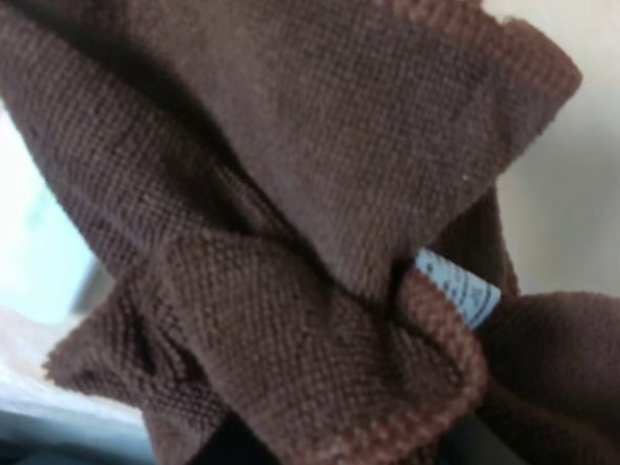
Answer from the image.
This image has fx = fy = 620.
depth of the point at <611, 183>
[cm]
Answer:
27.0cm
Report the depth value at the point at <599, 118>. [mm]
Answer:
261mm
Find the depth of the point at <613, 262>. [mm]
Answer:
283mm
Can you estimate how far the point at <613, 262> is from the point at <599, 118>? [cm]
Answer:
6.7cm
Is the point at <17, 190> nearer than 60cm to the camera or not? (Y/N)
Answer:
Y
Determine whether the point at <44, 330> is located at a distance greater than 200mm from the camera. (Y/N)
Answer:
Y
